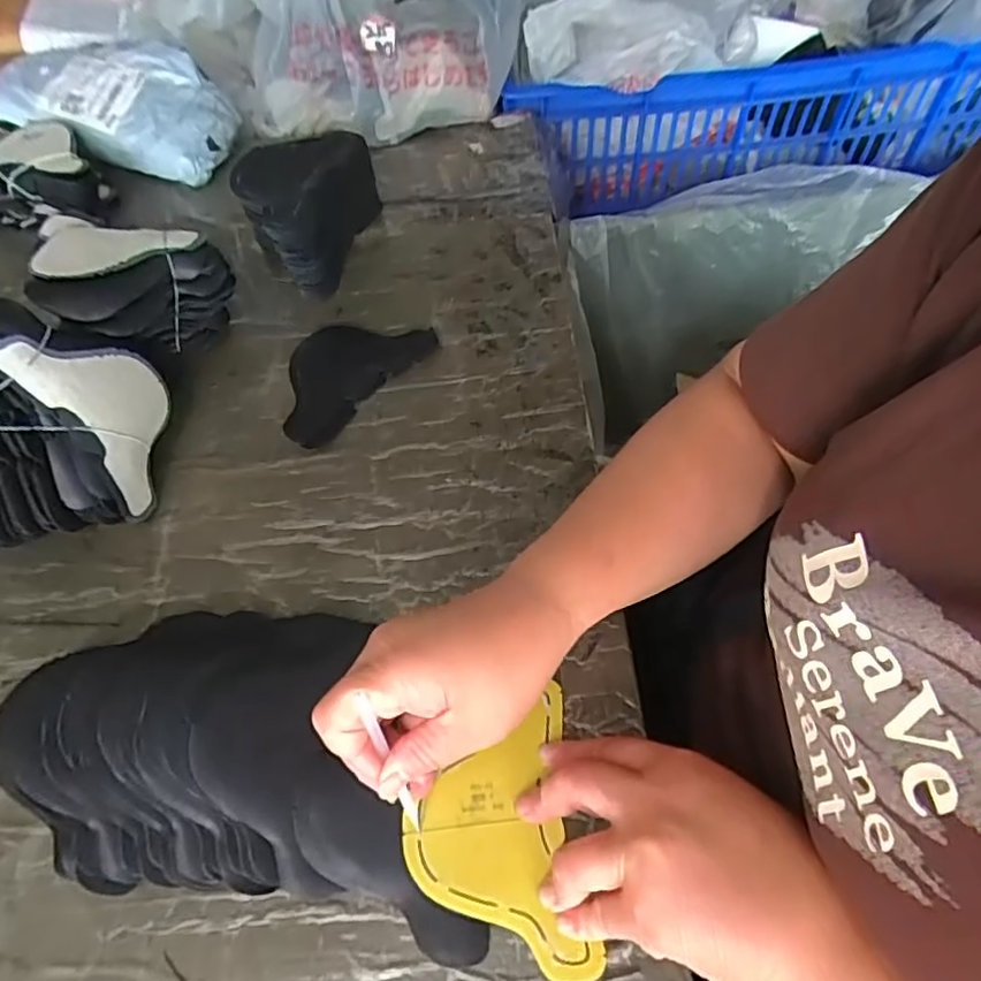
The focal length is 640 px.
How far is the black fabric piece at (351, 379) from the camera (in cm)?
51.6
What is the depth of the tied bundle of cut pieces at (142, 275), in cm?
51.4
